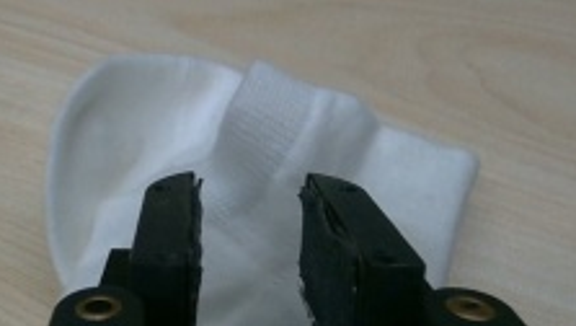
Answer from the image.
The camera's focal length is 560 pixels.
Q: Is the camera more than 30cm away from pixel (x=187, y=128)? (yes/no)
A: no
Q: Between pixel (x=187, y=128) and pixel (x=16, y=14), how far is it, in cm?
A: 10.7cm
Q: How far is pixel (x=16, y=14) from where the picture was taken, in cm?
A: 18.0cm
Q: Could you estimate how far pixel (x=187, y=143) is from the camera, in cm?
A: 11.3cm
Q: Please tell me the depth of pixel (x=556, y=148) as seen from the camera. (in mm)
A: 159mm
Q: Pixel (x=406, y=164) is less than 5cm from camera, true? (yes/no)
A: no
